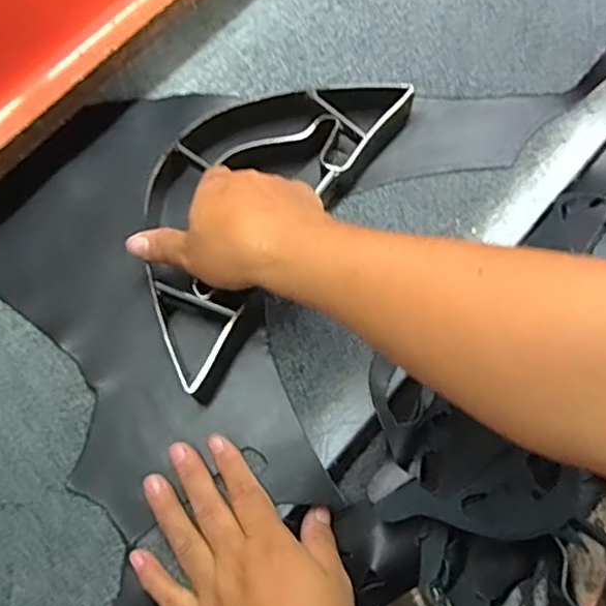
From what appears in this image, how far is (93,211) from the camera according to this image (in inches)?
19.26

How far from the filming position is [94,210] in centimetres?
48.9

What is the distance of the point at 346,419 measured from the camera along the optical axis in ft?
1.405

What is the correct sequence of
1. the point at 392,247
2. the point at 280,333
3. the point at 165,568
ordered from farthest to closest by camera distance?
the point at 280,333 > the point at 165,568 > the point at 392,247

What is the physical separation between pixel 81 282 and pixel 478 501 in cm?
31.1

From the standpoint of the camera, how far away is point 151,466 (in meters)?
0.420

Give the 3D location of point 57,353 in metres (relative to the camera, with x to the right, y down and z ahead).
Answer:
(-0.173, 0.035, 0.456)

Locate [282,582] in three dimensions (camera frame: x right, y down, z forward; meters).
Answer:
(-0.011, 0.155, 0.363)

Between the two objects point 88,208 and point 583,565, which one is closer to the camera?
point 583,565

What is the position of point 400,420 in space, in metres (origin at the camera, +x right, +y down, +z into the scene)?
(0.064, 0.077, 0.422)

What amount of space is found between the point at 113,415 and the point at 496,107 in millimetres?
372

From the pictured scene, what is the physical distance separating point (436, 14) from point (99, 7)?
10.87 inches

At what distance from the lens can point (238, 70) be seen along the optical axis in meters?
0.528

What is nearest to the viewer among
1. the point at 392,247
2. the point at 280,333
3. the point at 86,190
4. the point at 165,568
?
the point at 392,247

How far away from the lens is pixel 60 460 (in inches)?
16.93

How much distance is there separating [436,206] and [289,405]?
18.4cm

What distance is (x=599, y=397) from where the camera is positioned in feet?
0.849

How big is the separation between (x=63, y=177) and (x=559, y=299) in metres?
0.397

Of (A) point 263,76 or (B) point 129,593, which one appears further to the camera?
(A) point 263,76

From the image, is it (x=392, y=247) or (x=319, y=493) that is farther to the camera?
(x=319, y=493)

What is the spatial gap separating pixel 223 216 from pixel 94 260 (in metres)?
0.142

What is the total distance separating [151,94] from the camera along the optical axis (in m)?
0.523

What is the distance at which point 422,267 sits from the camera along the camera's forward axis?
307 mm
